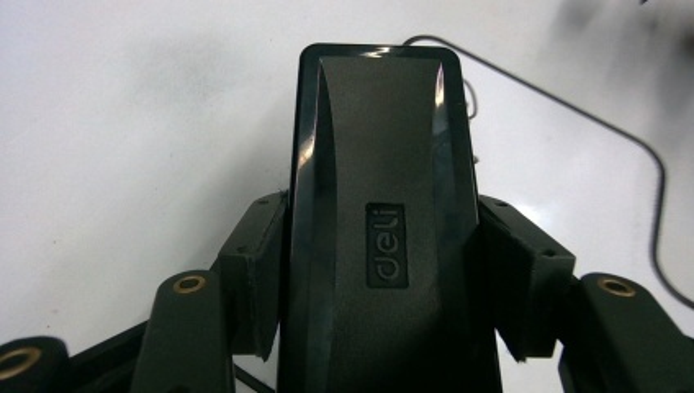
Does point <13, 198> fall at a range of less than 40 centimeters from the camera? Yes.
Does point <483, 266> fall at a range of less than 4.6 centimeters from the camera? No.
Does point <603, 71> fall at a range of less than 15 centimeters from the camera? No.
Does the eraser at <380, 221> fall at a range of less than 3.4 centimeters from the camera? No.
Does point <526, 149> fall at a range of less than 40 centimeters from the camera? Yes.
